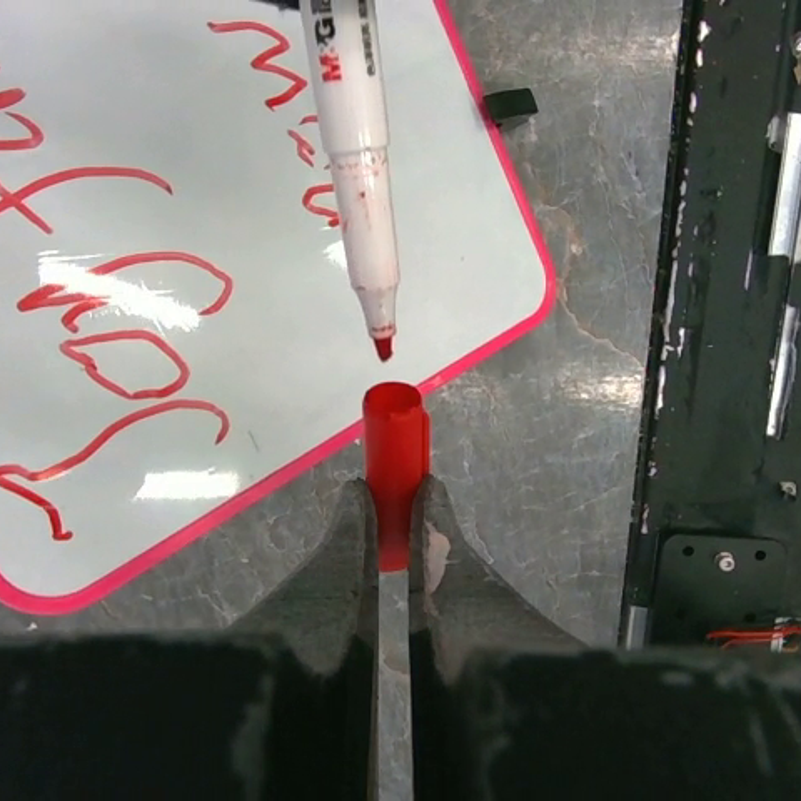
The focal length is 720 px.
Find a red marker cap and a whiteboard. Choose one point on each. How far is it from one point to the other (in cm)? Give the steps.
Red marker cap: at (392, 409), depth ≈ 12.8 cm
Whiteboard: at (24, 174), depth ≈ 24.0 cm
Offset in the image plane ≈ 14.8 cm
Depth offset = 24.0 − 12.8 = 11.2 cm
Straight-line distance = √(offset in the image plane² + depth offset²) = √(14.8² + 11.2²) = 18.6 cm
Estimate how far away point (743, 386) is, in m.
0.390
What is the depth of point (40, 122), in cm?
24.3
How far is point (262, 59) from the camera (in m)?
0.287
